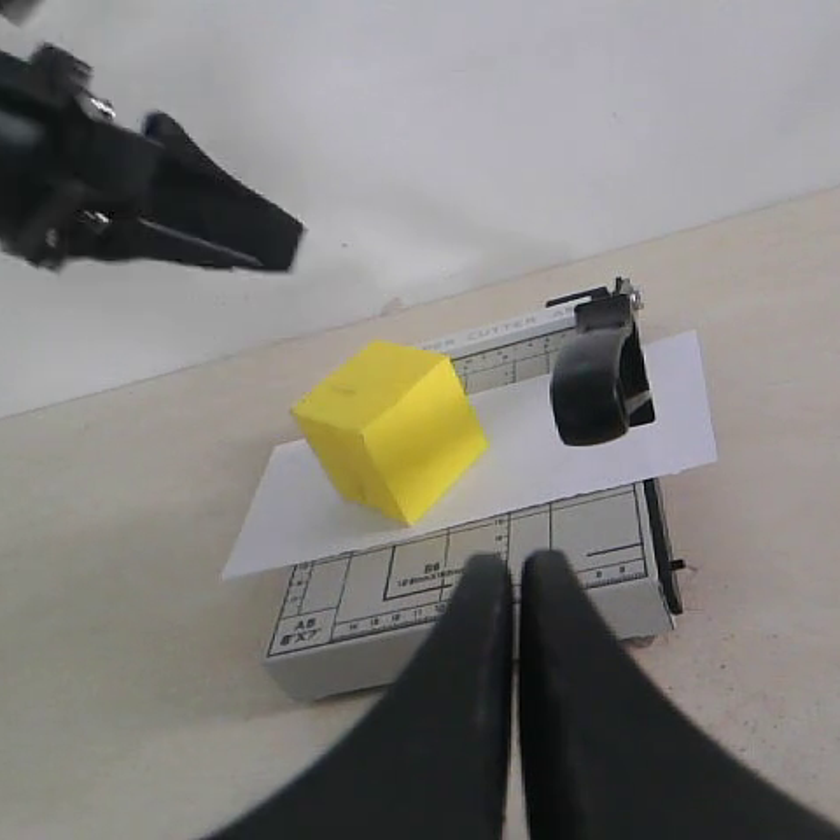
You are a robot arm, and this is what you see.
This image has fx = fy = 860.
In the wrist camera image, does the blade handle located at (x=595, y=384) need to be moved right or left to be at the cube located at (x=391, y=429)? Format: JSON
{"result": "left"}
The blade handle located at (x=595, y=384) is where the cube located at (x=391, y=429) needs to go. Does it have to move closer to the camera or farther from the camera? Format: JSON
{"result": "closer"}
